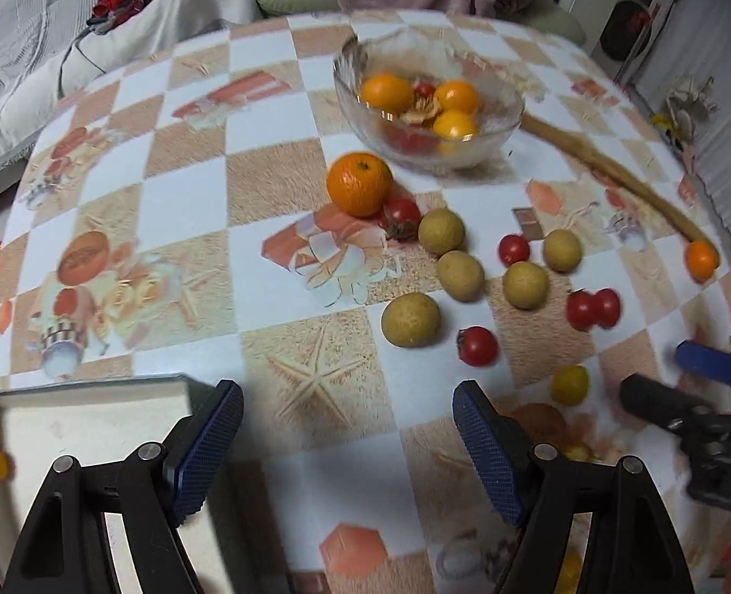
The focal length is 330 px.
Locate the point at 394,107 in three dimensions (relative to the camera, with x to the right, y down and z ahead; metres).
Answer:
(0.021, -0.127, 0.195)

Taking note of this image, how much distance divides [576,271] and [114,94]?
0.453 metres

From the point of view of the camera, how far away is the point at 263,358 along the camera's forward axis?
0.153 metres

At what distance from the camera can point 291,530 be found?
0.124 m

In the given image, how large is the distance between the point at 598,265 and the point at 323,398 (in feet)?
0.654

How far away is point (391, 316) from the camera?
0.482 feet

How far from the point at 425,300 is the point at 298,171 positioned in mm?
117

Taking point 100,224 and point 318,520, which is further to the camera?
point 100,224

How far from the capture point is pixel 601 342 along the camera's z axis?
0.553ft

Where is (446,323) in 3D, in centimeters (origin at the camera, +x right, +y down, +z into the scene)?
(4.2, 1.3, 16.7)

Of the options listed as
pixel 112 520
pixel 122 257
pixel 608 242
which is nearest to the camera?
pixel 112 520

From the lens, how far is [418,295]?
14.8cm

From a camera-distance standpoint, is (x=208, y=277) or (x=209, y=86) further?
(x=209, y=86)

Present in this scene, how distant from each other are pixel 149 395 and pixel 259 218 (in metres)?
0.115

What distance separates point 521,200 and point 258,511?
9.49 inches

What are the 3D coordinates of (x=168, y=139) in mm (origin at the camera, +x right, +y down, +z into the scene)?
(-154, -125, 204)

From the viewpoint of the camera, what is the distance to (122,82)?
231mm

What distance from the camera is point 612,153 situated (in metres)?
0.243

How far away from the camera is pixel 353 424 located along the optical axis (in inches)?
5.72

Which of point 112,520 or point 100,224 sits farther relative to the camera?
point 100,224

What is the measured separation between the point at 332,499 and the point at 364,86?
245 millimetres

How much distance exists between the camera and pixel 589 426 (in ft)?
0.490

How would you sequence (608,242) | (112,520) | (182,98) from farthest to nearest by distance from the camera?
(182,98), (608,242), (112,520)
